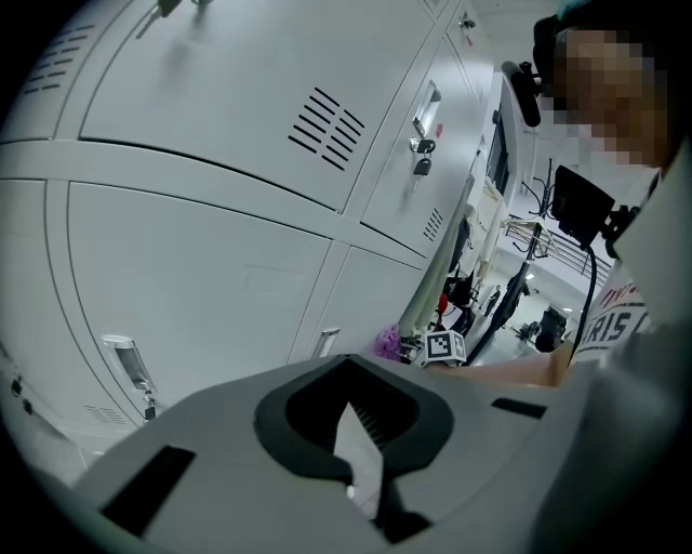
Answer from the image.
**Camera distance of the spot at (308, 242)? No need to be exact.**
Around 17 cm

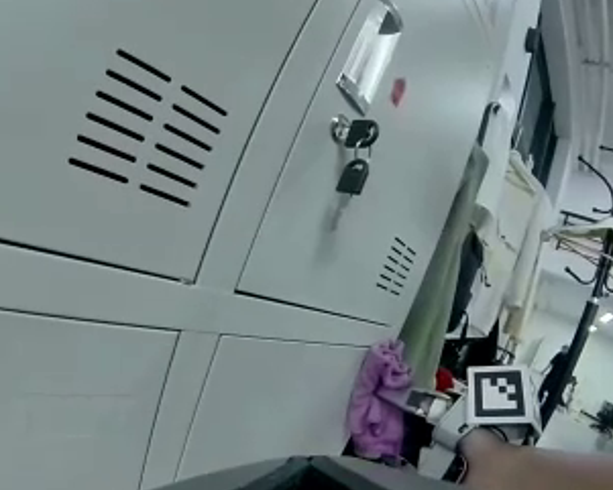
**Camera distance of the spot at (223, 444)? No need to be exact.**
Around 22 cm

